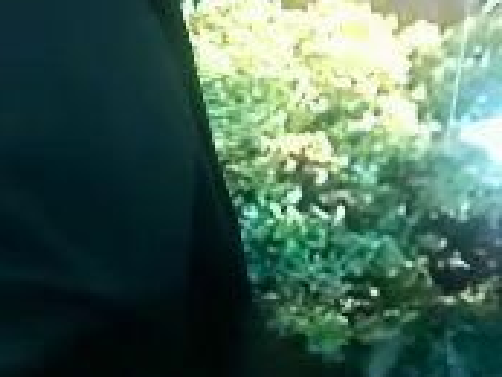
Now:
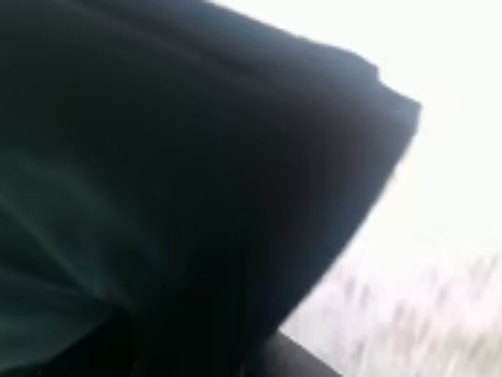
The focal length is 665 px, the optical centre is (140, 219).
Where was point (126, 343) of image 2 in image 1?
on the gripper
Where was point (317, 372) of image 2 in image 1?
on the gripper
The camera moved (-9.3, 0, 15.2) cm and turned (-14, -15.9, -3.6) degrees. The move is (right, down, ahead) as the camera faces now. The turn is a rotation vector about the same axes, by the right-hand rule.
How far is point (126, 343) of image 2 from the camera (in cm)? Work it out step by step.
In image 1: it moves with the camera, so can't triangulate
Depth by eye ≈ 13.4 cm
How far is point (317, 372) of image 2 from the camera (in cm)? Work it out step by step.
In image 1: it moves with the camera, so can't triangulate
Depth by eye ≈ 11.9 cm
